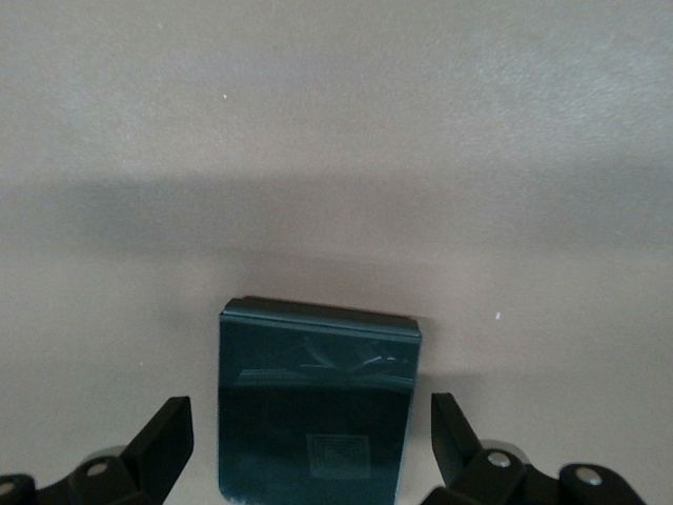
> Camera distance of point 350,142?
about 14.0 centimeters
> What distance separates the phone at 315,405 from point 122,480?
about 6.4 centimeters
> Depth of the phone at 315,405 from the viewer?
about 14.4 centimeters
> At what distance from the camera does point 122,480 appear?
about 9.8 centimeters
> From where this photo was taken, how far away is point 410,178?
about 14.1 centimeters
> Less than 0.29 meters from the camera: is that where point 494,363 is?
yep
